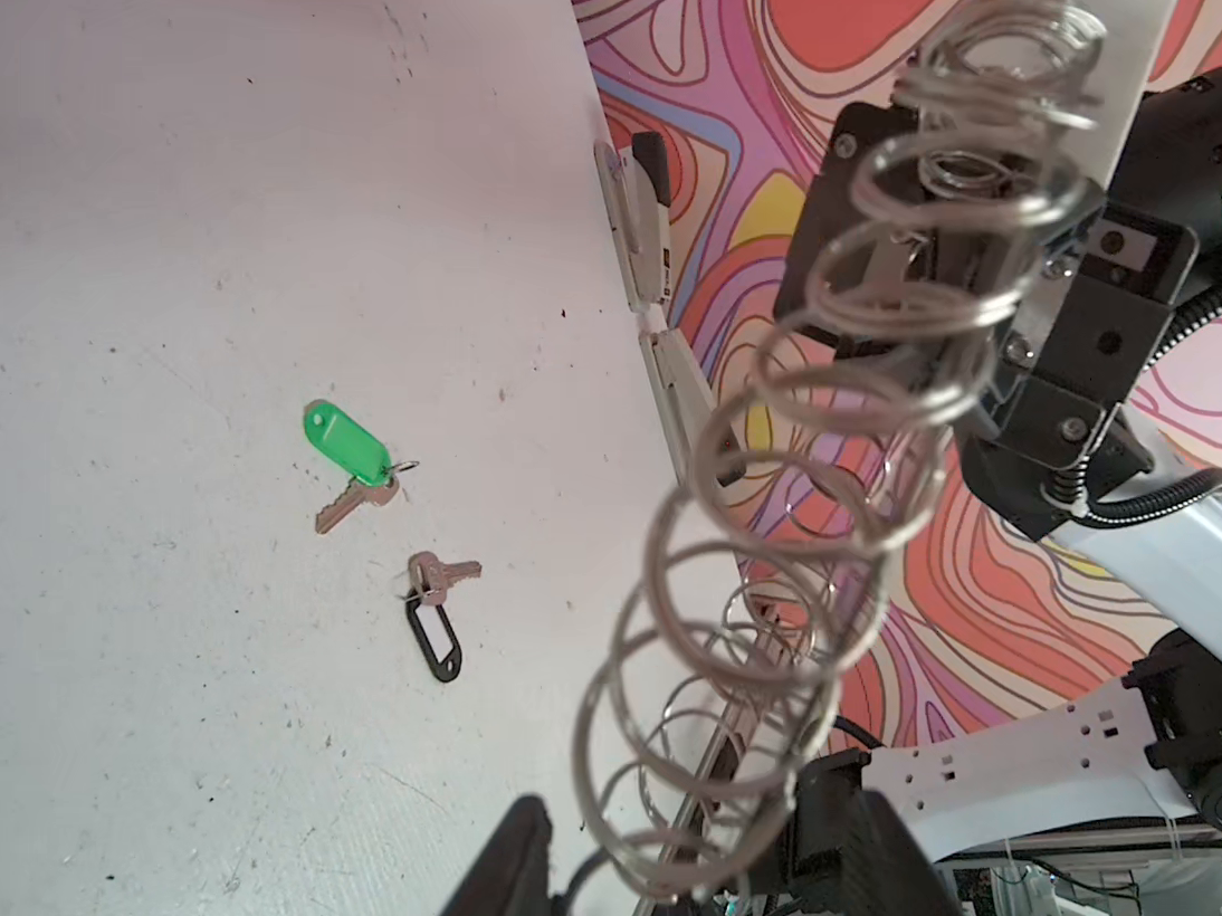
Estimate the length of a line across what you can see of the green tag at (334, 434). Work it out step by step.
Actual size ~ 4.8 cm
Opposite edges: (305, 411), (388, 476)
Size in the image = sqrt((388 - 305)**2 + (476 - 411)**2) = 105 px
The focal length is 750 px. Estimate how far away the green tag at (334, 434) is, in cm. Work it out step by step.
Depth = focal length * actual size / size in the image = 750 * 4.8 / 105 = 34.3 cm
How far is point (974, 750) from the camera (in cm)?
49.4
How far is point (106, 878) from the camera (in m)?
0.23
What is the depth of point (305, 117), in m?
0.38
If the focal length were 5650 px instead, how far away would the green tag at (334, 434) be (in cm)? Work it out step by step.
Depth = focal length * actual size / size in the image = 5650 * 4.8 / 105 = 258.3 cm
